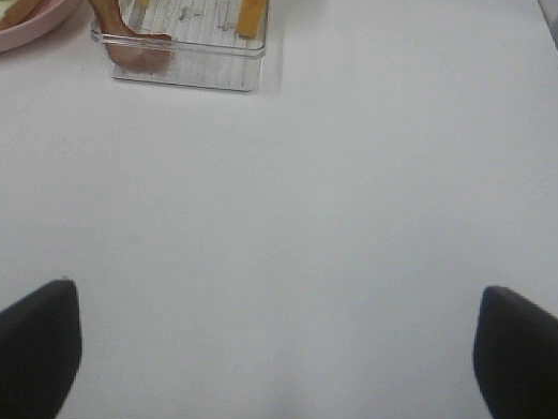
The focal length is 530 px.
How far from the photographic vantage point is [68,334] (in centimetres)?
11.3

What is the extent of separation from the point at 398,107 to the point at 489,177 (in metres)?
0.093

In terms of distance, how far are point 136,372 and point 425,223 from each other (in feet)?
0.723

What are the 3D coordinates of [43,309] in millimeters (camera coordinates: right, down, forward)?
(-44, 18, 102)

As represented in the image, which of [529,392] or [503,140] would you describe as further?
[503,140]

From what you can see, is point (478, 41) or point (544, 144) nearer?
point (544, 144)

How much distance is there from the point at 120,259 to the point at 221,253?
2.58 inches

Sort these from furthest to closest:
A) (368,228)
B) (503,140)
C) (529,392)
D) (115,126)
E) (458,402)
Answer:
(503,140), (115,126), (368,228), (458,402), (529,392)

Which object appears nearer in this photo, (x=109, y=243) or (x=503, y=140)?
(x=109, y=243)

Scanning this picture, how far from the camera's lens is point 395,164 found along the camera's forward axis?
0.418 meters

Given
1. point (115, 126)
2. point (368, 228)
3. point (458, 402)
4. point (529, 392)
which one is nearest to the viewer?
point (529, 392)

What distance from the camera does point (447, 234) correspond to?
38.9cm

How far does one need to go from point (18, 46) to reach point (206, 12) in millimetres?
163

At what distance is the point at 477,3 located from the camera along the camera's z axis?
534mm

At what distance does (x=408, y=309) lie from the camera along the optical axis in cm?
35.7

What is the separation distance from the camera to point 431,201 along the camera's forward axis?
0.403 meters

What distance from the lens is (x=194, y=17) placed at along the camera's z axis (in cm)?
48.5

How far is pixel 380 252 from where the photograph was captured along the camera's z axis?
14.83 inches

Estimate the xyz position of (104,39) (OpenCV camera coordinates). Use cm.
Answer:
(-13.0, -12.7, 39.5)

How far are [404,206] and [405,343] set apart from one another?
10.3 cm

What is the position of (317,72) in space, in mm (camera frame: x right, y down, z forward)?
(34, -120, 463)

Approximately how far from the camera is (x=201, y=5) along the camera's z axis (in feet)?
1.621

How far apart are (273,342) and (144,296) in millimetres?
87
